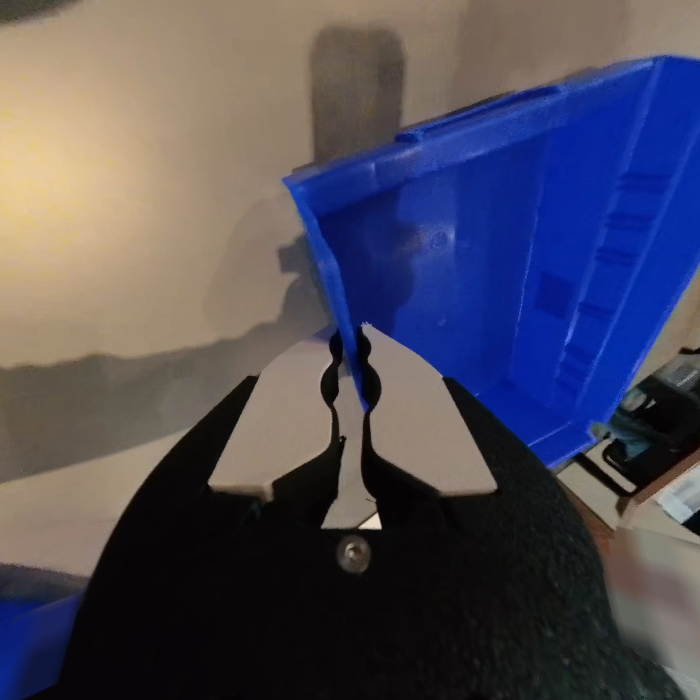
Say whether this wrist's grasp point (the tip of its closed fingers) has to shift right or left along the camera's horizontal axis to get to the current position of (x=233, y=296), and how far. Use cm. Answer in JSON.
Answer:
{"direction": "left", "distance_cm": 7.4}

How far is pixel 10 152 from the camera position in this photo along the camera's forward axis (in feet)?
0.394

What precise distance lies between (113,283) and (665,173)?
1.010 ft

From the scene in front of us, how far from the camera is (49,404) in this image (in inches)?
7.02

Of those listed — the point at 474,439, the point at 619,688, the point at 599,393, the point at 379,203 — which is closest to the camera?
the point at 619,688

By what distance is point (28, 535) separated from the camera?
224 mm

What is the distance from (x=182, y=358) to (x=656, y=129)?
12.00 inches

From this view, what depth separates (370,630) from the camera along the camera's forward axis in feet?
0.137

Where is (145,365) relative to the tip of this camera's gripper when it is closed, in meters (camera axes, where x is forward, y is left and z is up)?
(0.044, 0.131, -0.019)

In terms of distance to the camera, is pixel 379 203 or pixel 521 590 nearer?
pixel 521 590

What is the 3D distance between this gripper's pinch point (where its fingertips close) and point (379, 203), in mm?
93

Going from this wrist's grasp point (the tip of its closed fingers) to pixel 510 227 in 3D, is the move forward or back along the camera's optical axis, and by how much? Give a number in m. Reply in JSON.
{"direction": "forward", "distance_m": 0.088}

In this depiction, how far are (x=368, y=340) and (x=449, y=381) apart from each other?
35 millimetres

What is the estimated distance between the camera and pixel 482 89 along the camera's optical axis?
176 millimetres

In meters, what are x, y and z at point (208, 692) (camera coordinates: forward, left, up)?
(0.037, 0.018, -0.043)

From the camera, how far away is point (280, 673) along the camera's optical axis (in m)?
0.038

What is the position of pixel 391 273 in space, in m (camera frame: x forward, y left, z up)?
(0.214, -0.030, 0.056)

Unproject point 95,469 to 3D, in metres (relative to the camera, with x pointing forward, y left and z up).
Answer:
(0.215, 0.186, -0.087)

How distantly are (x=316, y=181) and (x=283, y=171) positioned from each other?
0.058m

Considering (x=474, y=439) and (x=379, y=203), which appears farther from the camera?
(x=379, y=203)

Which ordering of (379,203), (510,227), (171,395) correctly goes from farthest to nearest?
(510,227) > (171,395) > (379,203)

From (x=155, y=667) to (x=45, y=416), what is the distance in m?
0.217

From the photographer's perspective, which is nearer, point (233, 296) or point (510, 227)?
point (233, 296)

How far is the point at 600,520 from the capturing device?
74.88 inches

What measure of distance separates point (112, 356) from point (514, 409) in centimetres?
34.9

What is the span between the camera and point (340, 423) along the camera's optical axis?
29.3 centimetres

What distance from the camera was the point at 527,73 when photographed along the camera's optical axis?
180 millimetres
